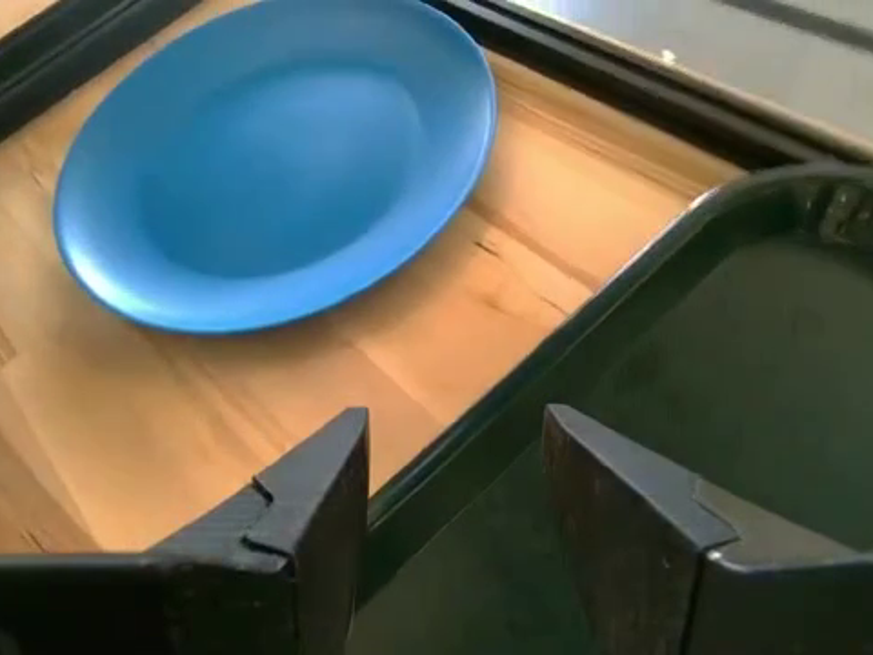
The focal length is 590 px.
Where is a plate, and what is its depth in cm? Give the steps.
Position in the image: (277, 157)
Edges: (67, 266), (483, 58)
Size in pixels = sqrt((483 - 67)**2 + (266 - 58)**2) = 465 px
Physical size ~ 24.1 cm
Distance = focal length * physical size / size in pixels = 590 * 24.1 / 465 = 30.6 cm
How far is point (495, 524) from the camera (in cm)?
21.9
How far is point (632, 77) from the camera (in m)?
0.300
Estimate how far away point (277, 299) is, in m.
0.273
